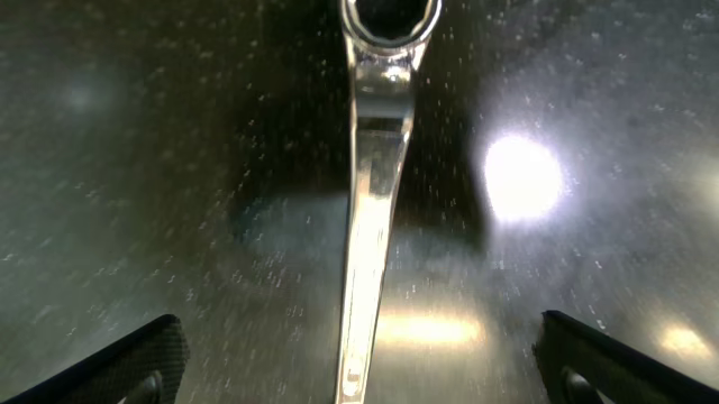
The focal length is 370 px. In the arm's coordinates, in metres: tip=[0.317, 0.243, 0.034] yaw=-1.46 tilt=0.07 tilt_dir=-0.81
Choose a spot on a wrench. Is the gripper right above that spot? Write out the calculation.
Wrench: pixel (372, 192)
Where the gripper would land: (353, 292)
Error right in the image ≈ 0.006 m
Error up in the image ≈ 0.035 m
Image right, in the arm's axes = (cos(yaw), sin(yaw)) = (cos(-1.46), sin(-1.46)) = (0.111, -0.994)
Image up, in the arm's axes = (-sin(yaw), cos(yaw)) = (0.994, 0.111)
Move = error right · image right + error up · image up = 0.006 · (0.111, -0.994) + 0.035 · (0.994, 0.111) = (0.035, -0.002) m
Goal = tip + move = (0.317, 0.243) + (0.035, -0.002) = (0.352, 0.241) m
Distance to move = √(0.035² + (-0.002)²) = 0.035 m
Lined up (within 0.02 m)? 0.035 ≥ 0.02, so no
